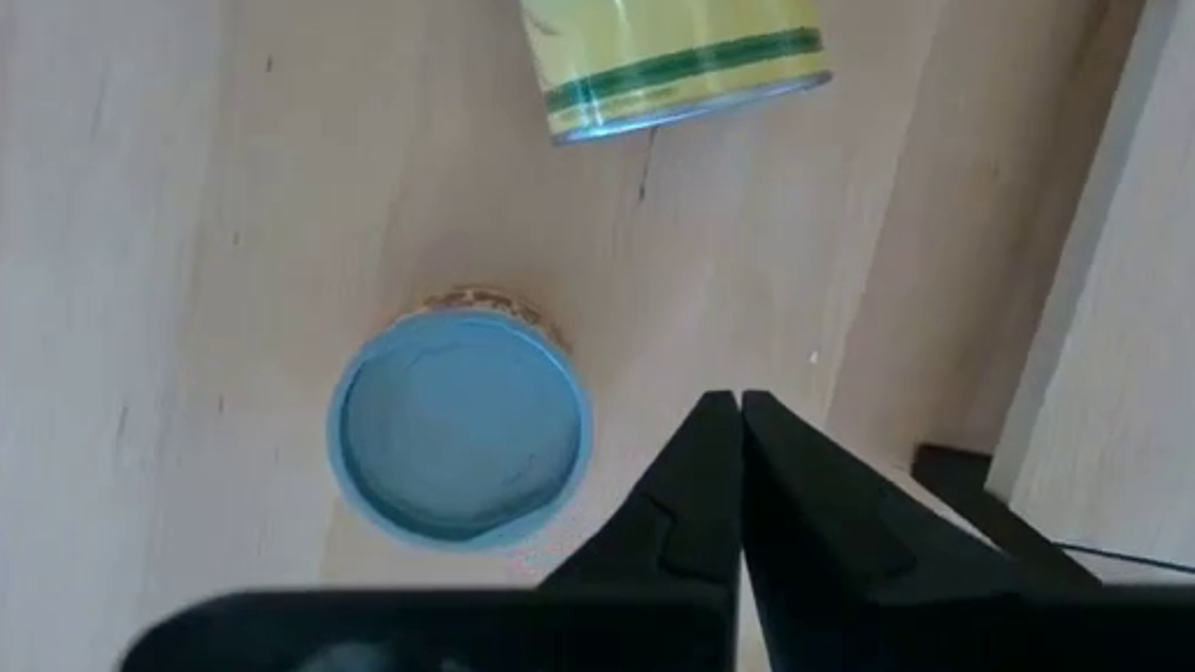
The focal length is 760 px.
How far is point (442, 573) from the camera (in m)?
0.225
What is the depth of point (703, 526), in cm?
6.6
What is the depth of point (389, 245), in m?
0.206
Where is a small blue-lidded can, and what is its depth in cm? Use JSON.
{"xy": [463, 426], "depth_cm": 19.1}
